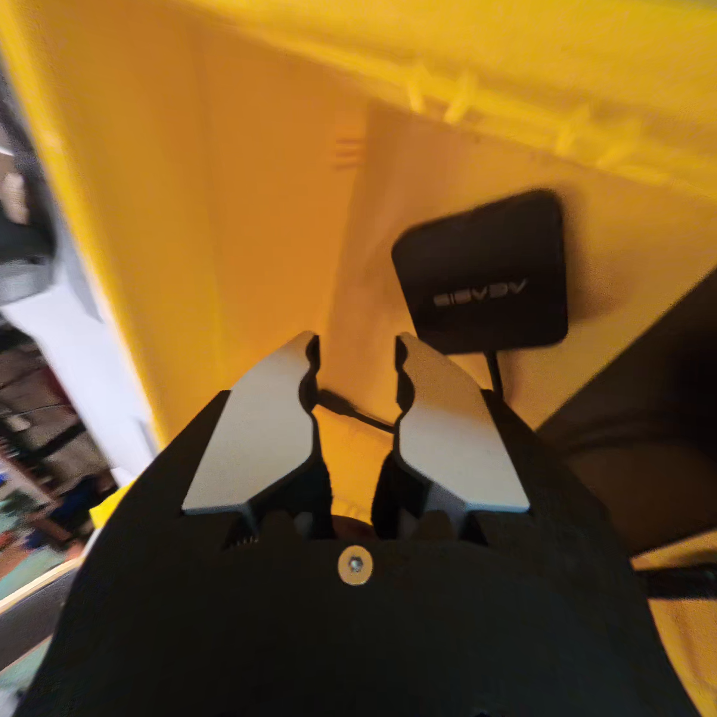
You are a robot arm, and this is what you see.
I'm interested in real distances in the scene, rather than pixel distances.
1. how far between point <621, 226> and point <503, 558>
Close to 11.6 centimeters.
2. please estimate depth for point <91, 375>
About 36.8 centimeters.
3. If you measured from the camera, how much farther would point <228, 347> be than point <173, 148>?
Depth difference is 5.8 centimeters.
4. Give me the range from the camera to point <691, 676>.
About 16.1 centimeters.
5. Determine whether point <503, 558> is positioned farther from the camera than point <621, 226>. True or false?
false
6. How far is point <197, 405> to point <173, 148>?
Best guess: 9.0 centimeters.
